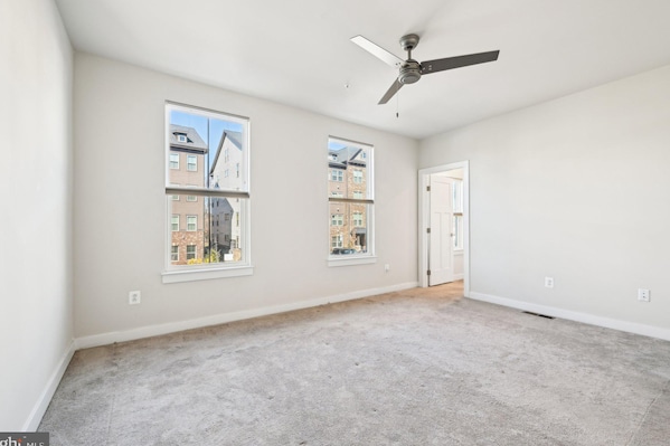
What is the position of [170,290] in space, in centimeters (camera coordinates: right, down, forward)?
(-175, 71, 320)

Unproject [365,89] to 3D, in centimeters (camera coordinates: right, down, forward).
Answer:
(35, -158, 356)

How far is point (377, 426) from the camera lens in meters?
1.76

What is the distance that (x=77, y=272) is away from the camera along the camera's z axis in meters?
2.74

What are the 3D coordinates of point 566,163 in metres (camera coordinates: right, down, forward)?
(2.88, -0.74, 3.82)

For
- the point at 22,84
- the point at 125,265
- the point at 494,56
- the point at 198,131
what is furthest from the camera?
the point at 198,131

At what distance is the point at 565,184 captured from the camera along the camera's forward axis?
3.83 meters

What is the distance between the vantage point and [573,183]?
3766 millimetres

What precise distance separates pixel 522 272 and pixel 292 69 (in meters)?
3.95

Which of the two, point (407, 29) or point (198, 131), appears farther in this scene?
point (198, 131)

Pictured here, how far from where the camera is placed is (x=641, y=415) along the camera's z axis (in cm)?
189

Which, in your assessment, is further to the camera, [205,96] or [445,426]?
[205,96]

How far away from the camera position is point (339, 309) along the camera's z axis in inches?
165

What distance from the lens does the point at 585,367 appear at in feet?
8.27

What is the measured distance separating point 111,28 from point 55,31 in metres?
0.40

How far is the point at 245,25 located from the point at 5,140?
1.80 meters

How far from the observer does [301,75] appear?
3.23 metres

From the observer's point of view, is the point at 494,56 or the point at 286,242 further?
the point at 286,242

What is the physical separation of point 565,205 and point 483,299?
1.72m

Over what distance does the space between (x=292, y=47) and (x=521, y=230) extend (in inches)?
147

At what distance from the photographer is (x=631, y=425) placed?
5.90 feet

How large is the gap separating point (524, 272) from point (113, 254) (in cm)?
494

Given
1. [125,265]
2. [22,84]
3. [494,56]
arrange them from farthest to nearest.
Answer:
[125,265]
[494,56]
[22,84]
